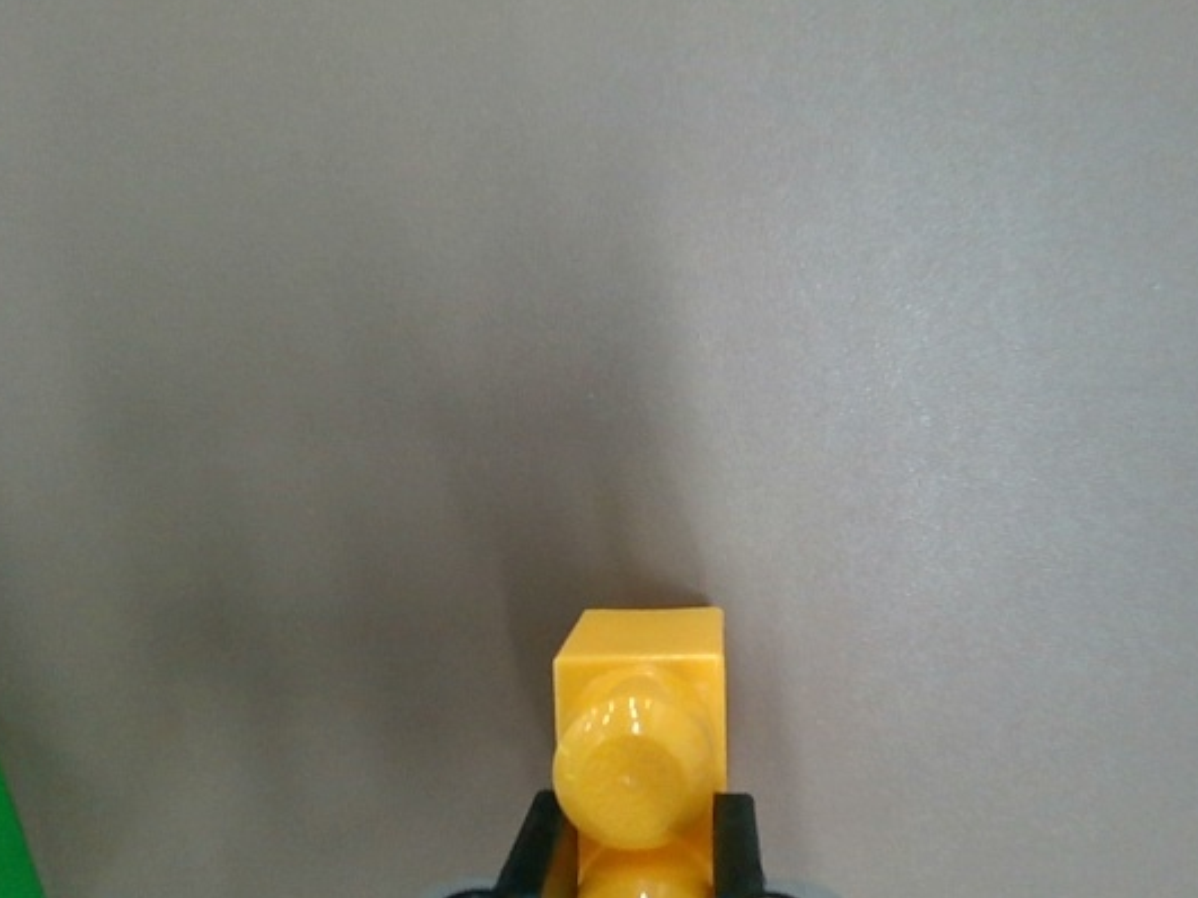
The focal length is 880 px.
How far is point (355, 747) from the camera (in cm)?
20.5
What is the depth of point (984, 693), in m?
0.200
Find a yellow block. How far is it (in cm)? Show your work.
Position in the image: (637, 673)
Endpoints: (567, 814), (709, 814)
Size in pixels = 709 - 567 = 142 px
Actual size ≈ 2.3 cm
Distance from the camera = focal length * actual size / size in pixels = 880 * 2.3 / 142 = 14.3 cm
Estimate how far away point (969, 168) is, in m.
0.187
